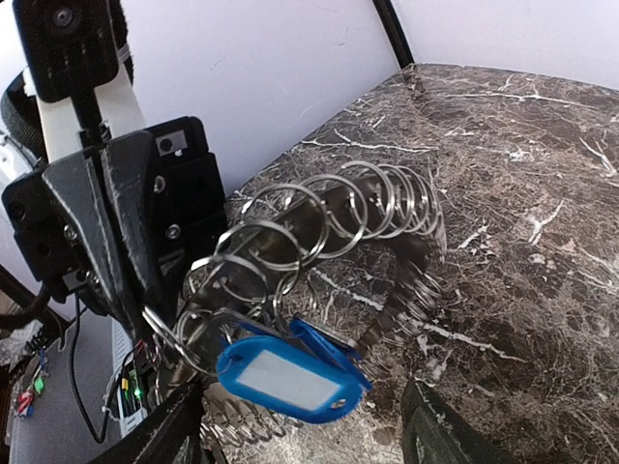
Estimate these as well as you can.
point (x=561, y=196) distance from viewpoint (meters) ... 0.269
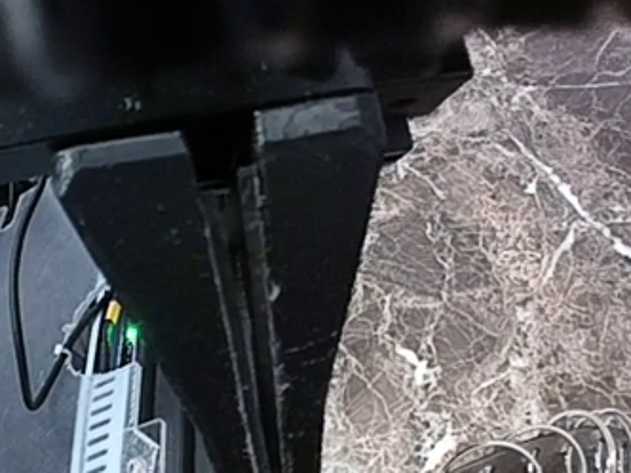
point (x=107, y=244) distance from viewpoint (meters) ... 0.088
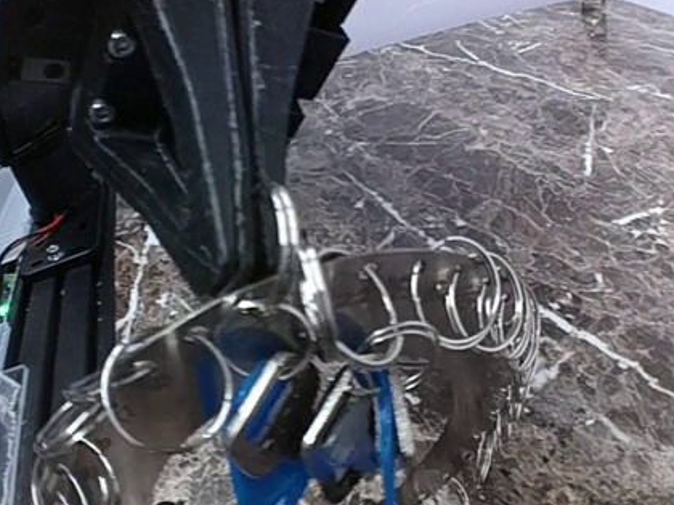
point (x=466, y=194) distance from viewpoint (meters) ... 0.354
